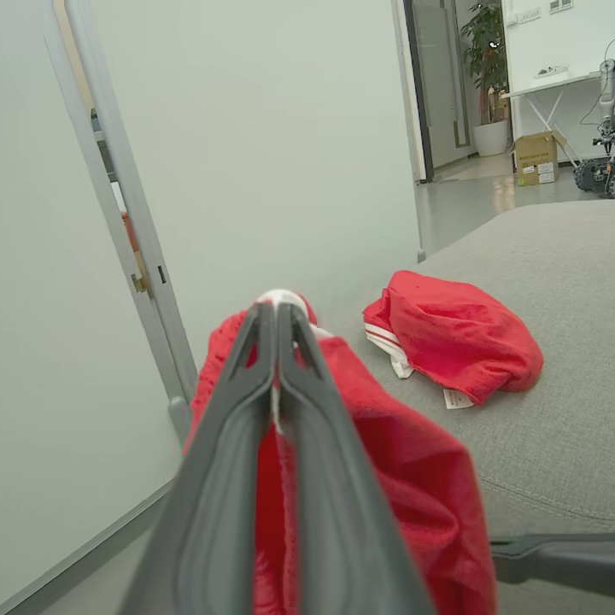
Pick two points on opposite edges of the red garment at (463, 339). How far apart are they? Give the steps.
Actual size ≈ 19.8 cm
Edge pixels: (384, 289), (533, 384)
Apparent size = √((533 - 384)² + (384 - 289)²) = 177 px
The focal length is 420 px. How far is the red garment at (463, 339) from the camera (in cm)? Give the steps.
Distance = focal length × actual size / apparent size = 420 × 19.8 / 177 = 47.0 cm
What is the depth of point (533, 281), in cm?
65.8
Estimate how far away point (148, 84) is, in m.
0.756
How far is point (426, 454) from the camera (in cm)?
10.1
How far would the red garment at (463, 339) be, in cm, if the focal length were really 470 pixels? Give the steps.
Distance = focal length × actual size / apparent size = 470 × 19.8 / 177 = 52.6 cm
